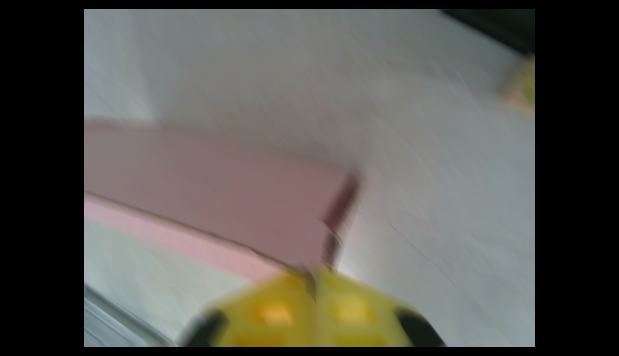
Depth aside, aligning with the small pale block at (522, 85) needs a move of 13.9 centimetres right and 4.8 centimetres up.
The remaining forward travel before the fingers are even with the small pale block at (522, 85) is 12.0 centimetres.
